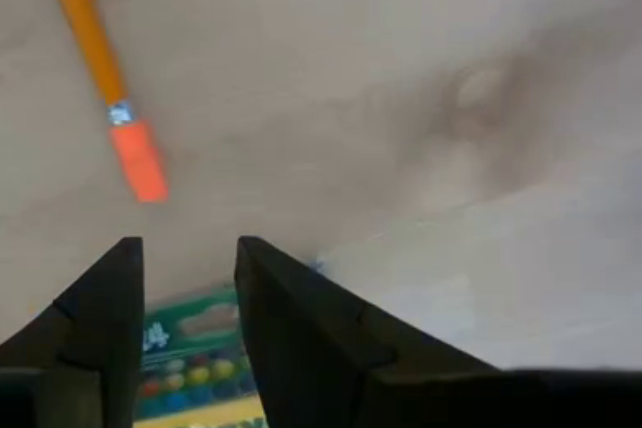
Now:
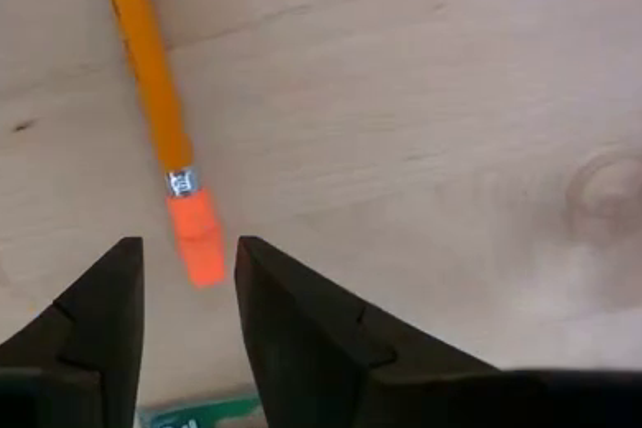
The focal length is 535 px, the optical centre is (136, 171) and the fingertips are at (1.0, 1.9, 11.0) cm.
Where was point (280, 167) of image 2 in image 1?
[202, 95]
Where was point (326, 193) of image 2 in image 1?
[243, 114]
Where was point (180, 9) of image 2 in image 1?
out of view
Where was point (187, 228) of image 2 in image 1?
[129, 153]
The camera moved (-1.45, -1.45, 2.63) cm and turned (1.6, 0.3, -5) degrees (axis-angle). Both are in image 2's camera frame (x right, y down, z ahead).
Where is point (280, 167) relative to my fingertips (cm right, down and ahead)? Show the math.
Match in image 1: (202, 95)
Lens distortion: small
Without the rotation = (202, 95) rotated by (-1.6, -0.3, 5) degrees = (205, 116)
Shift in x = 205 - 280 = -75 px
Pixels from centre = 205 - 136 = 69 px
Depth = (focal length * move right - pixels from centre * move ahead) / shift = (535 * (-1.45) - 69 * 2.63) / (-75) = (-775.75 - 181.47) / (-75) = -957.22 / (-75) = 12.8 cm
Right of the camera = (x - centre x) * depth / focal length = (280 - 136) * 12.8 / 535 = 3.4 cm
Down from the camera = (y - centre y) * depth / focal length = (167 - 171) * 12.8 / 535 = -0.1 cm
From the fingertips = (right, down, depth) - fingertips = (3.4, -0.1, 12.8) - (1.0, 1.9, 11.0) = (2.4, -2.0, 1.8) cm
Between the fingers? no
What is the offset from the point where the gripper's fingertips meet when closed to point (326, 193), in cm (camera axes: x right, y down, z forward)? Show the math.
Match in image 1: (243, 114)
Lens distortion: small
Without the rotation = (243, 114) rotated by (-1.6, -0.3, 5) degrees = (244, 138)
Shift in x = 244 - 326 = -82 px
Pixels from centre = 244 - 136 = 108 px
Depth = (focal length * move right - pixels from centre * move ahead) / shift = (535 * (-1.45) - 108 * 2.63) / (-82) = (-775.75 - 284.04) / (-82) = -1059.79 / (-82) = 12.9 cm
Right of the camera = (x - centre x) * depth / focal length = (326 - 136) * 12.9 / 535 = 4.6 cm
Down from the camera = (y - centre y) * depth / focal length = (193 - 171) * 12.9 / 535 = 0.5 cm
From the fingertips = (right, down, depth) - fingertips = (4.6, 0.5, 12.9) - (1.0, 1.9, 11.0) = (3.6, -1.4, 1.9) cm
Between the fingers? no
